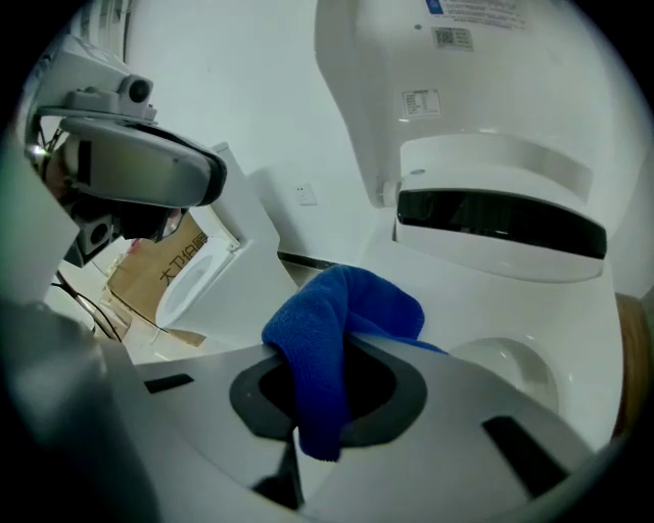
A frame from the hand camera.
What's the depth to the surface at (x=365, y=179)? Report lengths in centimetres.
19.6 centimeters
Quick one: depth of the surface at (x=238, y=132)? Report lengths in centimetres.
43.6 centimeters
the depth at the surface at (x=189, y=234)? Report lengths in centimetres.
67.5 centimeters
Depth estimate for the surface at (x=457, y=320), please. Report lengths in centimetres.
12.3 centimeters
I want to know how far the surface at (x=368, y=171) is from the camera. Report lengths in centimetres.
19.5 centimeters
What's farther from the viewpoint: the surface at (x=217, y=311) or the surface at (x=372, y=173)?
the surface at (x=217, y=311)
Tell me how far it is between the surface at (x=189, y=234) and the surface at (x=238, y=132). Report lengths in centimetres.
60.3 centimeters
